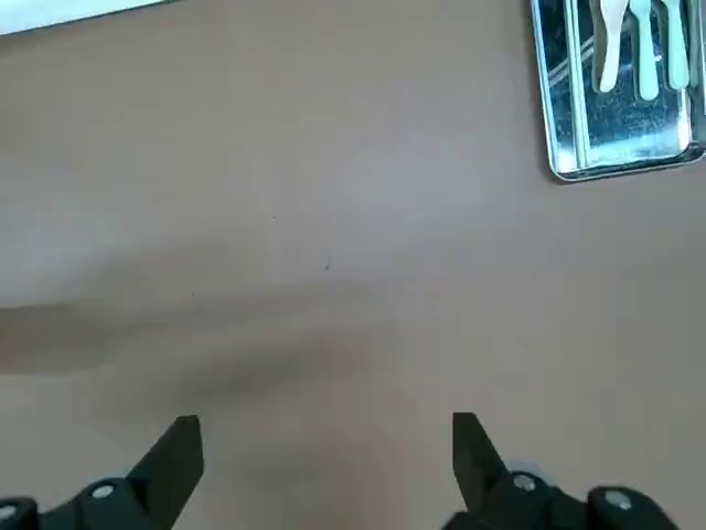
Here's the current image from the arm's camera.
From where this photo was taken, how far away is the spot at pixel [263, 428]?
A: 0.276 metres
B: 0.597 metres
B
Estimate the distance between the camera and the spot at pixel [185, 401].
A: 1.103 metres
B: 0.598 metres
B
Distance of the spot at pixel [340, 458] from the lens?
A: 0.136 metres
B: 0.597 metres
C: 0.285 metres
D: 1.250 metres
B
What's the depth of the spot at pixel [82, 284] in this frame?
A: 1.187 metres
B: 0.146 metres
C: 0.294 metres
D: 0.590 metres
D
